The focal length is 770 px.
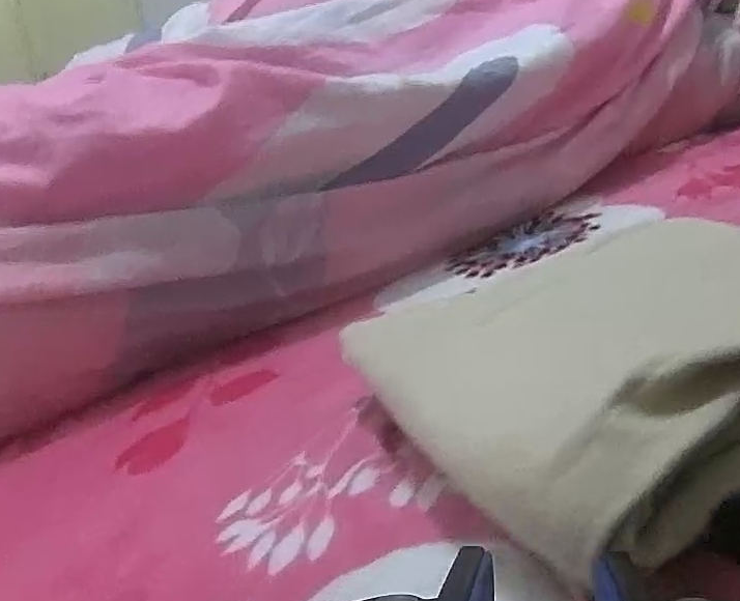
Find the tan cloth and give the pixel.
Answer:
(642, 368)

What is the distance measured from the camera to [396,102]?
0.56 meters

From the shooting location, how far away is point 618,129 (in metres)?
0.74

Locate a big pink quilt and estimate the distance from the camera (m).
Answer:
(290, 118), 0.542 m

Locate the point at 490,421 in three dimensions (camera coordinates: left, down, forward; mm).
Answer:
(-35, 35, 221)

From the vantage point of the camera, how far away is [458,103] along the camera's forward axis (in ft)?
1.94

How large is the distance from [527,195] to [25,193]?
414mm

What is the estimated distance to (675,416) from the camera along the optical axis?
177 millimetres

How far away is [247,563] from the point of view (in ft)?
0.87

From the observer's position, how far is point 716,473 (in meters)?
0.17

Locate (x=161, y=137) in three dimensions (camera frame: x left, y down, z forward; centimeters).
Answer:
(14.7, -11.3, 51.7)

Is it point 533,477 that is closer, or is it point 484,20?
point 533,477

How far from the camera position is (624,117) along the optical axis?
0.75 meters

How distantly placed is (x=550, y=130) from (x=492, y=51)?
92mm

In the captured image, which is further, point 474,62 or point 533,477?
point 474,62

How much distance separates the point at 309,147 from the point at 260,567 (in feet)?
1.16

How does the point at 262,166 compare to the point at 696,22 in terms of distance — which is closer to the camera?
the point at 262,166

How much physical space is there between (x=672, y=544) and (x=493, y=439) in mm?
58

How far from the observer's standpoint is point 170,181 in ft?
1.73
